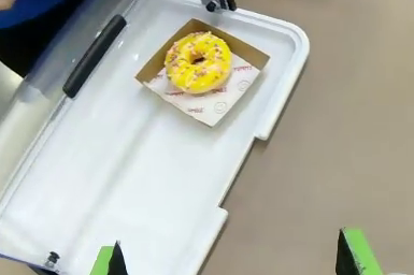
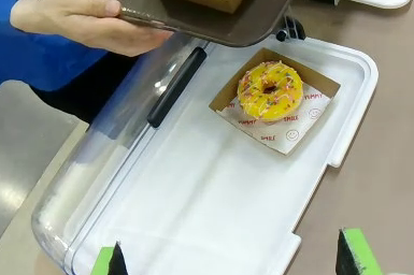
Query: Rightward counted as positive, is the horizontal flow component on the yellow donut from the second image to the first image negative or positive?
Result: Negative.
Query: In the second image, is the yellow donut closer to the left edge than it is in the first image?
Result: No.
